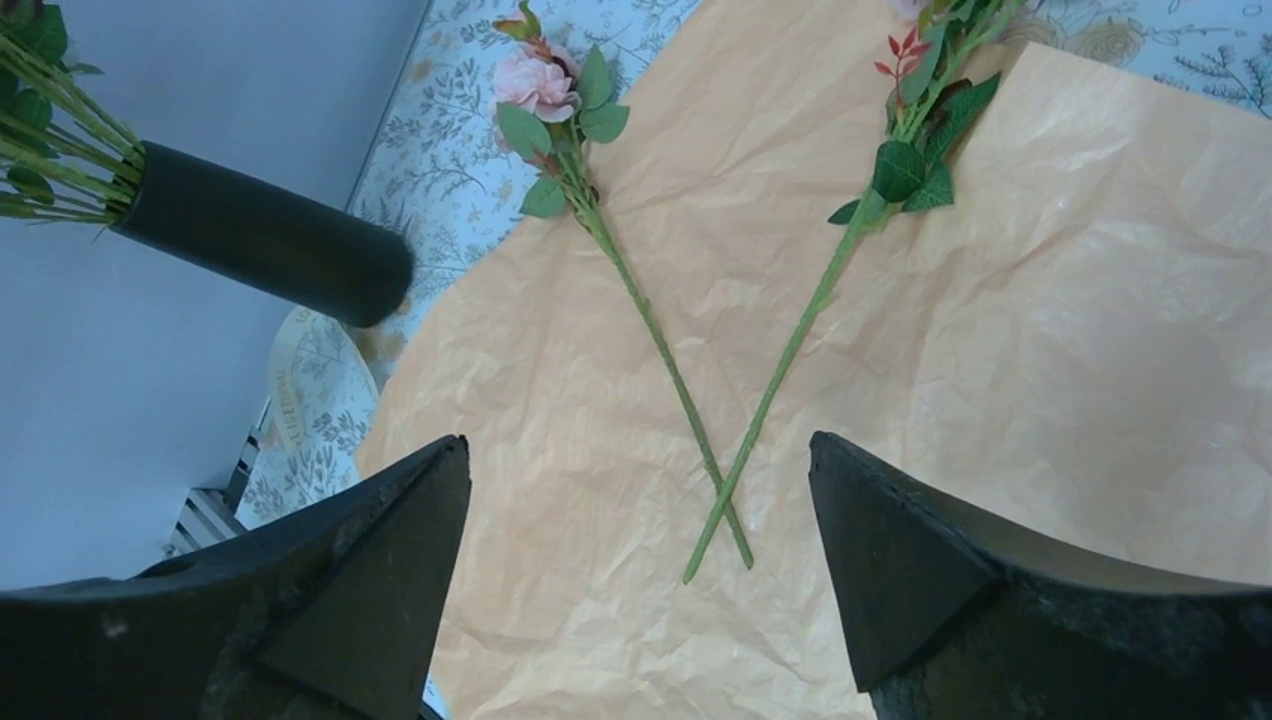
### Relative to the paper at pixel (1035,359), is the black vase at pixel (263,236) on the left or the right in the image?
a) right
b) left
b)

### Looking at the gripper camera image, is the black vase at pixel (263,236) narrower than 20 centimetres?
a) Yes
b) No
a)

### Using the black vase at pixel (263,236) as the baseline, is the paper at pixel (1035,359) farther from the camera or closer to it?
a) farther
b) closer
b)

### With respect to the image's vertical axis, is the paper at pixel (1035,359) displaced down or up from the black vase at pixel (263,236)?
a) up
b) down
b)

